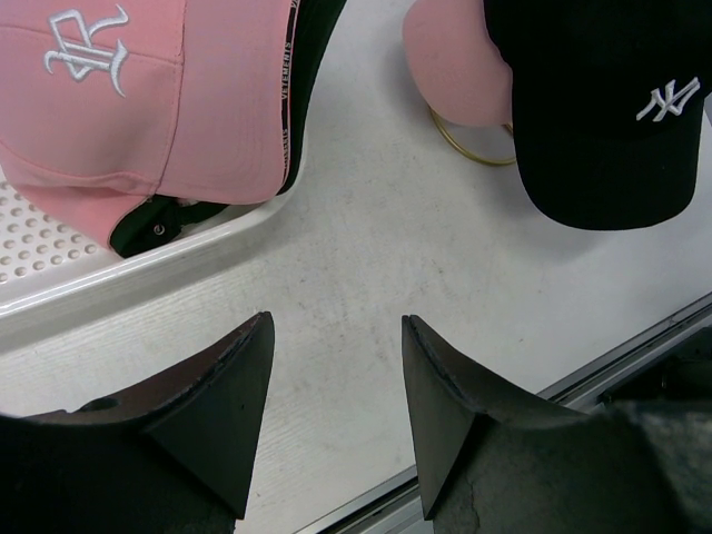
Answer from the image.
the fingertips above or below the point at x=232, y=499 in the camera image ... above
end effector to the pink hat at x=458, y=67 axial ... 10.5 in
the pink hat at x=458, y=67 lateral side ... right
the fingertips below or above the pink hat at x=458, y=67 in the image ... below
